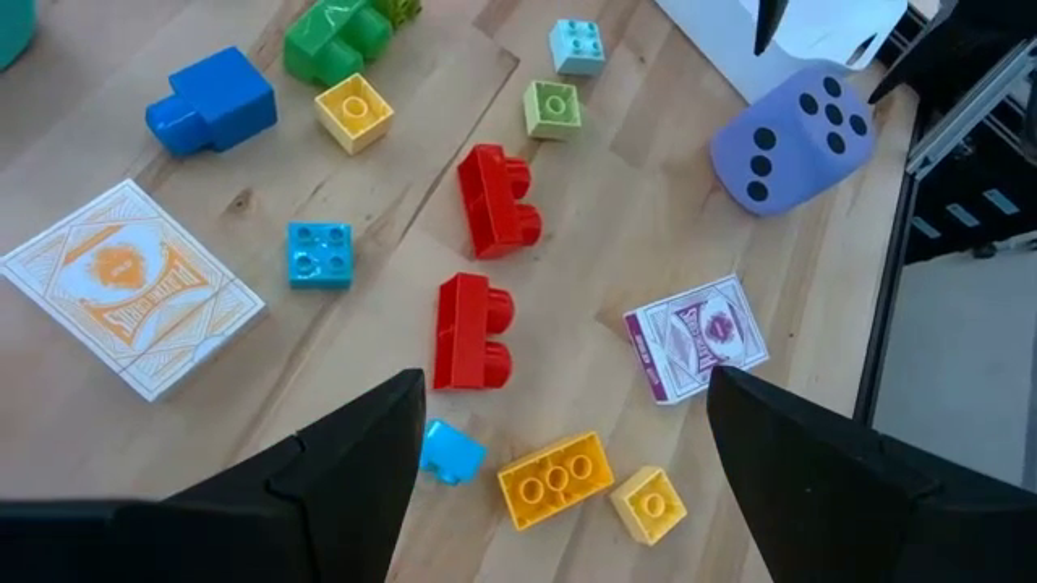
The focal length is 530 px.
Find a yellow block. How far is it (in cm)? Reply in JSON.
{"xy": [650, 507], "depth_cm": 31.4}
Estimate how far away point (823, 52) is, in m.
0.436
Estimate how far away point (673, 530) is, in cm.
33.4
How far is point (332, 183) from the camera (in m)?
0.310
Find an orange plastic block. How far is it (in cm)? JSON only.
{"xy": [559, 475], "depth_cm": 29.9}
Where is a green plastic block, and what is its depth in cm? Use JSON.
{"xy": [553, 104], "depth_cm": 35.7}
